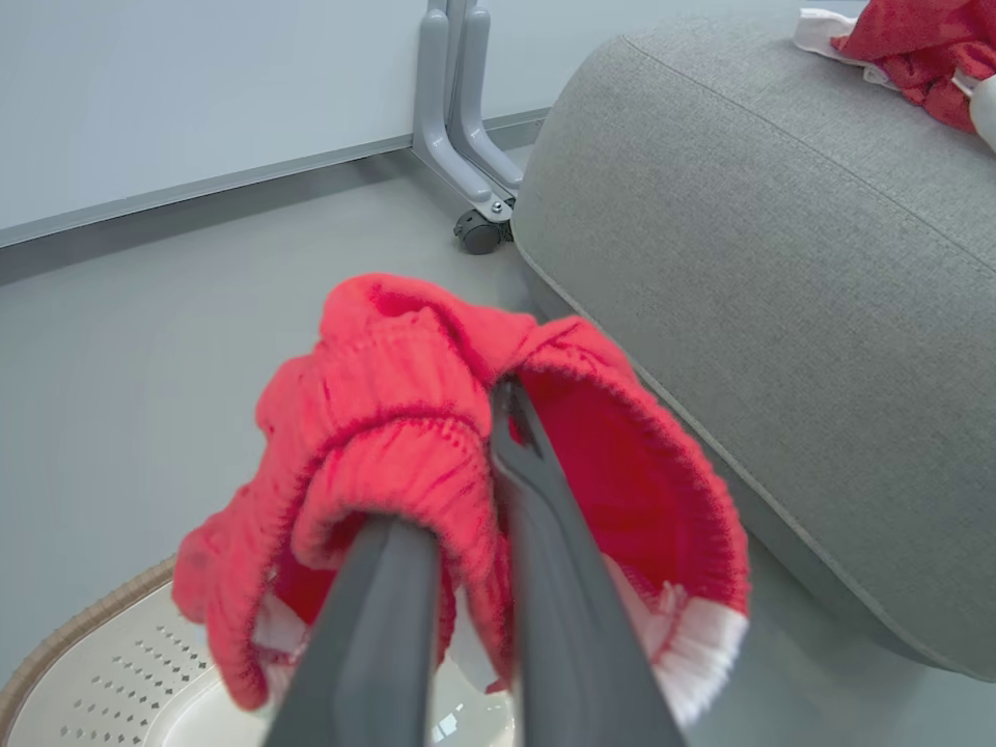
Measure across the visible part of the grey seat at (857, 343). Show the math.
Actual span: about 32.0 cm
Endpoints: (753, 532), (972, 136)
Span in the image = sqrt((972 - 753)^2 + (532 - 136)^2) = 453 px
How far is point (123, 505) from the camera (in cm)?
42.6
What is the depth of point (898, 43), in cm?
30.1
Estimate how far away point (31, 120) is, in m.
0.45
